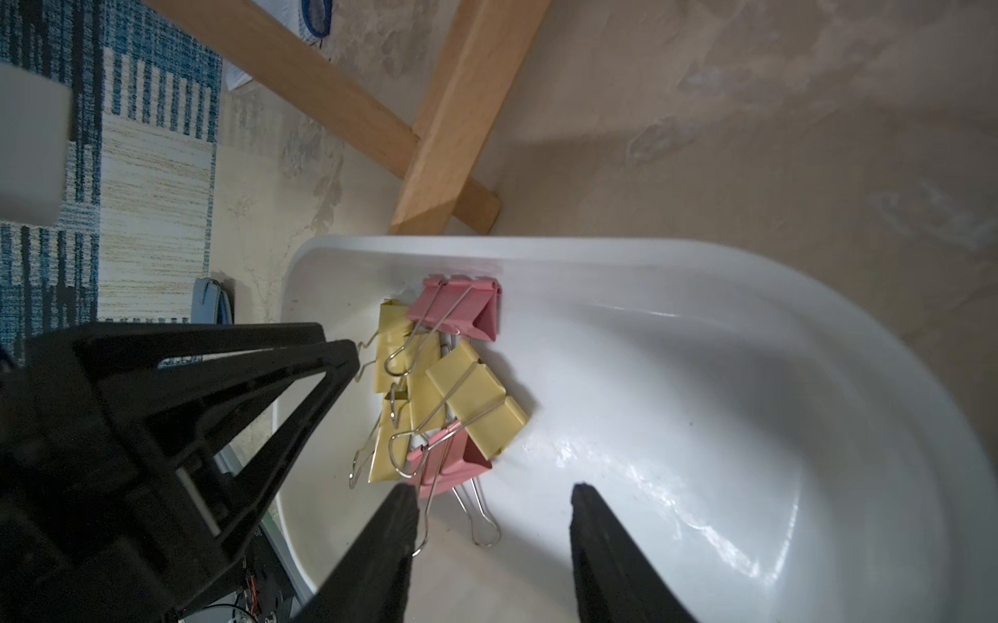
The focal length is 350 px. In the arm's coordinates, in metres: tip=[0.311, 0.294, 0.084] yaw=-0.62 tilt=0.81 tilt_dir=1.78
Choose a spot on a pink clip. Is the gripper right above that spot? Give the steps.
Pink clip: pixel (462, 295)
Going straight down, the gripper lands at: (594, 442)
Error right in the image ~ -0.063 m
Error up in the image ~ 0.061 m
Image right, in the arm's axes = (cos(yaw), sin(yaw)) = (cos(-0.62), sin(-0.62)) = (0.814, -0.581)
Image up, in the arm's axes = (-sin(yaw), cos(yaw)) = (0.581, 0.814)
Move = error right * image right + error up * image up = -0.063 * (0.814, -0.581) + 0.061 * (0.581, 0.814) = (-0.016, 0.086) m
New position = tip + move = (0.311, 0.294) + (-0.016, 0.086) = (0.295, 0.380) m
Distance to move = sqrt((-0.016)**2 + 0.086**2) = 0.087 m
Lined up (within 0.02 m)? 0.087 >= 0.02, so no
